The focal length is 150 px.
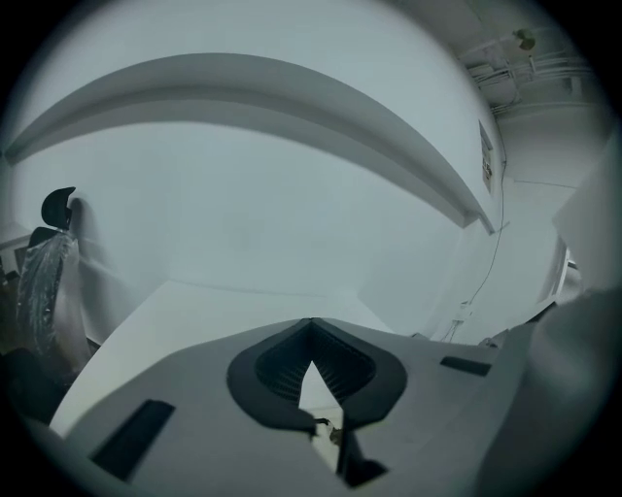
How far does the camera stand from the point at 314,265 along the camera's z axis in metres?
0.569

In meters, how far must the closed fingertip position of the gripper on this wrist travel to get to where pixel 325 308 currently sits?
0.452

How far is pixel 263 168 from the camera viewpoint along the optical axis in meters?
0.427

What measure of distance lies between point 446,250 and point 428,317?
0.647 m

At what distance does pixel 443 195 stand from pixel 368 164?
636 millimetres

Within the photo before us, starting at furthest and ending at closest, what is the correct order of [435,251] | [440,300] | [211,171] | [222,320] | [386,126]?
1. [440,300]
2. [435,251]
3. [386,126]
4. [211,171]
5. [222,320]

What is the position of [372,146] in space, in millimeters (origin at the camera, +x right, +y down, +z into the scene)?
(251, -422, 510)

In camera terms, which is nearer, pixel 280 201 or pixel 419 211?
pixel 280 201

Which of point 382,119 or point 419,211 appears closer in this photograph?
point 382,119

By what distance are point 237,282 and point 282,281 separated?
0.167 m

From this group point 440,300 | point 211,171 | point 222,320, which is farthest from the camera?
point 440,300

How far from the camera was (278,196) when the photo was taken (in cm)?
46.4

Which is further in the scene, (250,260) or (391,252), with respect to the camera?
(391,252)

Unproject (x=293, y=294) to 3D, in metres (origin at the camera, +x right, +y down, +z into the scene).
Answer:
(-0.074, 0.185, 0.562)

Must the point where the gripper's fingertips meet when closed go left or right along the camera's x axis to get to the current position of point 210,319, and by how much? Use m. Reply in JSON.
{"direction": "left", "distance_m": 0.281}

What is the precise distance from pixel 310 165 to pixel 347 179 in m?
0.150

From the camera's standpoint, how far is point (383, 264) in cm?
68.1

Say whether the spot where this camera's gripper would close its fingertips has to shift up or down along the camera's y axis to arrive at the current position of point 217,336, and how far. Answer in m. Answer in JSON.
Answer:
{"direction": "down", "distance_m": 0.161}

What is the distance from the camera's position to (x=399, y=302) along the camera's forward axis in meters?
0.822

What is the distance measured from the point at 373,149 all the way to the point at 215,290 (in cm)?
82.1

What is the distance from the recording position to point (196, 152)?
1.144ft

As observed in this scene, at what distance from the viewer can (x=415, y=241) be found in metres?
0.715

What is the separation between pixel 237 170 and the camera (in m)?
0.405

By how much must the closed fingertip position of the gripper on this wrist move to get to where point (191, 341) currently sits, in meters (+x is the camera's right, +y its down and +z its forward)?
(-0.281, 0.160, 0.135)

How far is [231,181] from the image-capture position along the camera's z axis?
1.340ft

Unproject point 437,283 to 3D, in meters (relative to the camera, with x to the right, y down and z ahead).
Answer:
(1.003, 0.288, 0.941)

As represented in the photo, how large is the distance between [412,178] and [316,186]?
0.520 metres
